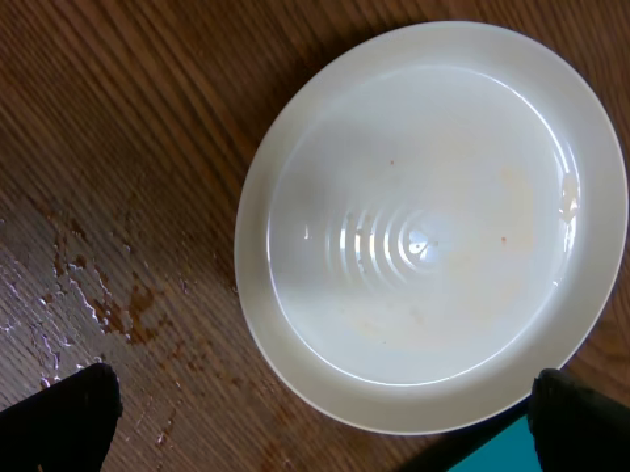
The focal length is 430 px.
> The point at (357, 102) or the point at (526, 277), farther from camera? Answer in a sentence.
For the point at (357, 102) versus the point at (526, 277), the deeper object is the point at (526, 277).
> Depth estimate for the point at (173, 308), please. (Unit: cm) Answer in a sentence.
In this image, the depth of the point at (173, 308) is roughly 20.4 cm.
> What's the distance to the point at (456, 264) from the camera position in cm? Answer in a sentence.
The distance from the camera to the point at (456, 264) comes out to 22.1 cm.
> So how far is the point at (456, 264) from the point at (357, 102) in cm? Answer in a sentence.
Going straight from the point at (456, 264) to the point at (357, 102) covers 9.7 cm.
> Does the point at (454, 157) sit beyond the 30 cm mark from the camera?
no
